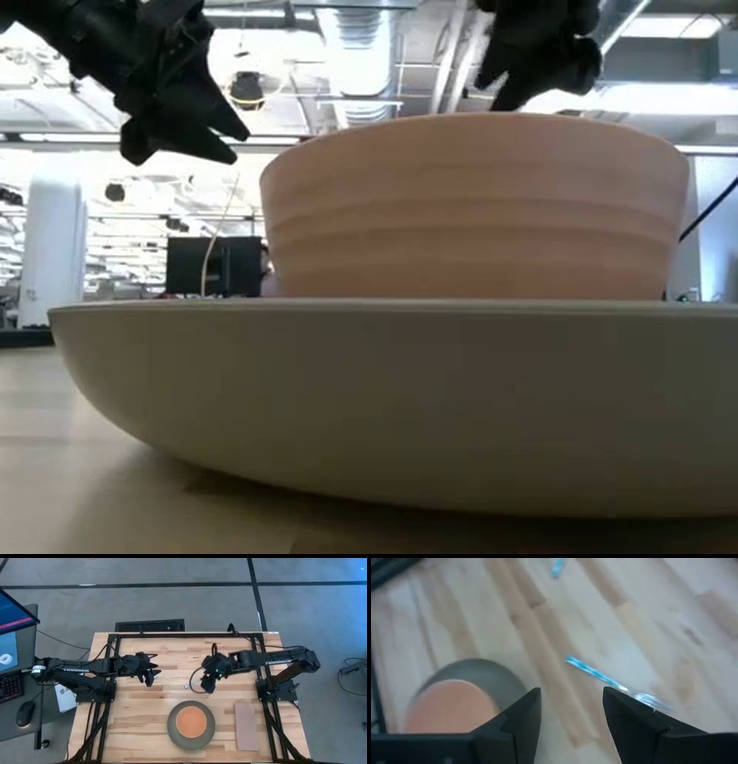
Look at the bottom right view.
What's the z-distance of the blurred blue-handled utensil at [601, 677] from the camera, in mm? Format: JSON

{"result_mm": 309}

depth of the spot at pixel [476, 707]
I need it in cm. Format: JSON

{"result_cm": 27.9}

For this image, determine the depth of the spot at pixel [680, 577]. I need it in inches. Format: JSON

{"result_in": 12.9}

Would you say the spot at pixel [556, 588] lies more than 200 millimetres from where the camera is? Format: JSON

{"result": true}

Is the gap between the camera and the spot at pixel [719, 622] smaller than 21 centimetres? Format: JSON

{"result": false}

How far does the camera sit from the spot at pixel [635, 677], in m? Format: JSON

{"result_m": 0.303}

